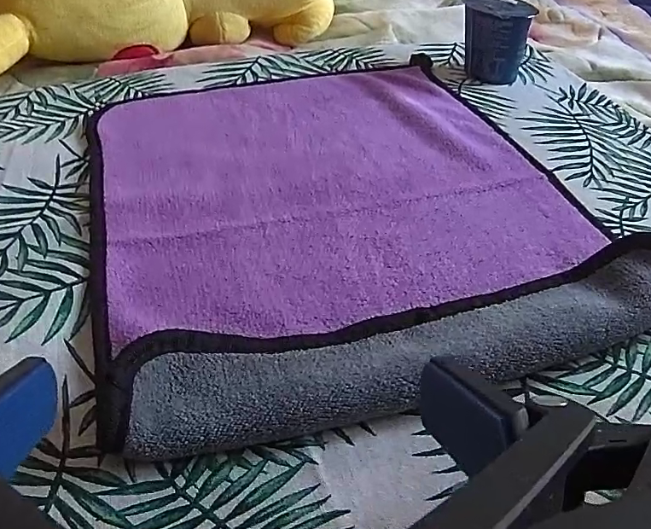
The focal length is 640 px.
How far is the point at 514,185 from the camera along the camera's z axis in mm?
384

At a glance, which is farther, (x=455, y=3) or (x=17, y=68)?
(x=455, y=3)

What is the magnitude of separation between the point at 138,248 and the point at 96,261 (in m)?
0.023

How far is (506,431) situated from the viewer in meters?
0.108

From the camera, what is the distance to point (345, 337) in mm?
272

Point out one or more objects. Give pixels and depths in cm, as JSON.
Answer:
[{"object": "towel", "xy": [321, 206], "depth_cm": 35.5}]

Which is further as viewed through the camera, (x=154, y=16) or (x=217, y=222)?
(x=154, y=16)

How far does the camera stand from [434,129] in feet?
1.408

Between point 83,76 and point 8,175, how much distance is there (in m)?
0.203

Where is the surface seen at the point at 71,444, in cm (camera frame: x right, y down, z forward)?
(-9.7, 7.2, 22.7)

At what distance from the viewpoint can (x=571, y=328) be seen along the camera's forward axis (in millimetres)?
268

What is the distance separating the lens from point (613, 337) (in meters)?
0.272

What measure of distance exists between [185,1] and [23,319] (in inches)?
16.63

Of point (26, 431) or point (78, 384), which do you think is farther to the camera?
point (78, 384)

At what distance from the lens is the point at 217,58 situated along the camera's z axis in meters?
0.574

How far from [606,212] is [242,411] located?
0.266 m

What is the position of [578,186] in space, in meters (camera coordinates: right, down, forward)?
(0.169, -0.049, 0.396)

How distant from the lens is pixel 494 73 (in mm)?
511
